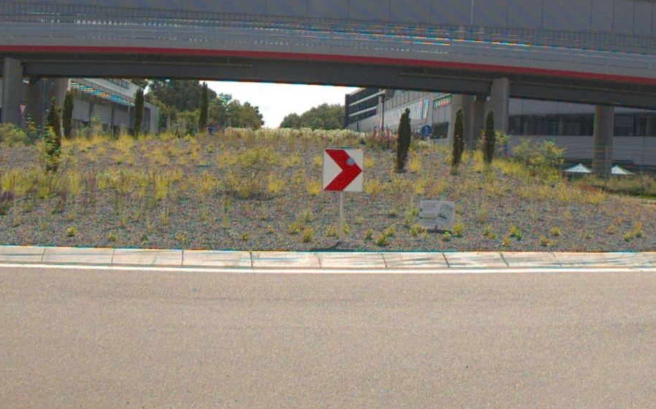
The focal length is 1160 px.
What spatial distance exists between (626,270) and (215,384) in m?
8.41

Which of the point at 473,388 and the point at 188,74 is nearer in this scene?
the point at 473,388

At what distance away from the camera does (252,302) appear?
10.7 m

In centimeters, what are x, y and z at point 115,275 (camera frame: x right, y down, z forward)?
(-221, 70, 1214)

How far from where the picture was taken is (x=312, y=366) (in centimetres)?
796

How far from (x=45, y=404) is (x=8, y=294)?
409 centimetres

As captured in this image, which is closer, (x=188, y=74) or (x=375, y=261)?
(x=375, y=261)

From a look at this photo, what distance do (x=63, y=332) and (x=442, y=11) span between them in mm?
63515

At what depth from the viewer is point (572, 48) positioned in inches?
2795

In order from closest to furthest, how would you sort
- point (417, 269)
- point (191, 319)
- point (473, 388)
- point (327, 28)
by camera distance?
point (473, 388)
point (191, 319)
point (417, 269)
point (327, 28)

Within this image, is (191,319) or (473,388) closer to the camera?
(473,388)

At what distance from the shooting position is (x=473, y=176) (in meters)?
24.3

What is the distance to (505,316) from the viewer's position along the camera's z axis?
34.3 feet

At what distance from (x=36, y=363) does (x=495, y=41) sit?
65114mm

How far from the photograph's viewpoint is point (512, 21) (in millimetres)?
70742

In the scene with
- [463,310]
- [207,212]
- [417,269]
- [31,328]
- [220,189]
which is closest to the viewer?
[31,328]

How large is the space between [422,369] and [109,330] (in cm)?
255

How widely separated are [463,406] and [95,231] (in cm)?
911

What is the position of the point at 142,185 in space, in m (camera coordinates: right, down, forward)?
(-3.15, -0.31, 19.75)

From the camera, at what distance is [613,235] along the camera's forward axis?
1750 cm

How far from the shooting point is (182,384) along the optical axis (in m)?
7.29

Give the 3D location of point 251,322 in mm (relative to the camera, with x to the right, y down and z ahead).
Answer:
(-627, 915, 9524)

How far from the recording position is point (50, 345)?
27.3ft
